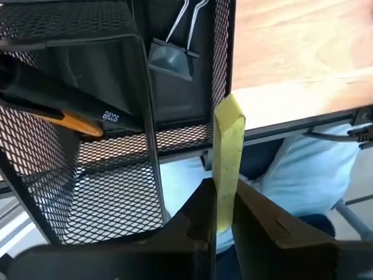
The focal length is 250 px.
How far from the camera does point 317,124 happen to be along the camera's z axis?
0.245 m

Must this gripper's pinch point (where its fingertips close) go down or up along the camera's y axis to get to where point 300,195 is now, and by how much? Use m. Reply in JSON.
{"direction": "down", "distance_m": 0.141}

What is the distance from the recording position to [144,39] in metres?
0.160

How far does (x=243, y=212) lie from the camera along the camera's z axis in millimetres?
78

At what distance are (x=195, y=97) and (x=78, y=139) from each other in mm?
95

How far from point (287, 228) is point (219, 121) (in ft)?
0.122

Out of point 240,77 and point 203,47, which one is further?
point 240,77

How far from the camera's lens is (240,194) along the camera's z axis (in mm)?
87

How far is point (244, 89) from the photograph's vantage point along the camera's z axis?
0.199 m

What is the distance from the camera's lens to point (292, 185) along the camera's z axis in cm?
71.2

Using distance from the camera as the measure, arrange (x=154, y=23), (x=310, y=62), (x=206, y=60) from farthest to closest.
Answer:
(x=310, y=62), (x=206, y=60), (x=154, y=23)

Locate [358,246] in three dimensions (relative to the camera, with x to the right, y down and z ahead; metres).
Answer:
(0.024, 0.015, 0.033)

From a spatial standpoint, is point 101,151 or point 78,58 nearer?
point 78,58

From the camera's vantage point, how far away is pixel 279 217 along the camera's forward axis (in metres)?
0.068

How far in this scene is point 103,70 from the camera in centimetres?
16.7

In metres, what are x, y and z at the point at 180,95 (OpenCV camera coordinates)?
(-0.005, -0.033, 0.188)

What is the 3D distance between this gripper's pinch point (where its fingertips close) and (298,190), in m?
0.688

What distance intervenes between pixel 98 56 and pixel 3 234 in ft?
0.467

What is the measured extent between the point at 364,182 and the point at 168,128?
7.772ft

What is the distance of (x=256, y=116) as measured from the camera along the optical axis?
0.219 metres

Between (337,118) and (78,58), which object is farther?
(337,118)

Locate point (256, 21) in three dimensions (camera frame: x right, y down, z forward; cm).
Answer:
(4.8, -8.0, 16.9)

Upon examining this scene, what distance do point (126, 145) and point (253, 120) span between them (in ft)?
0.365

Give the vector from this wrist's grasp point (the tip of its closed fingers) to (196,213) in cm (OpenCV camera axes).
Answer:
(-1.1, 0.1, -3.7)

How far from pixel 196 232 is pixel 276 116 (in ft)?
0.612

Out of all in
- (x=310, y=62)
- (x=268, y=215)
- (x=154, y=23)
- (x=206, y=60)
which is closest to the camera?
(x=268, y=215)

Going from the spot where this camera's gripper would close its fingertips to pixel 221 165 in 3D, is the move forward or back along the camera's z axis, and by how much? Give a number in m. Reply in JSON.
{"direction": "back", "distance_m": 0.027}
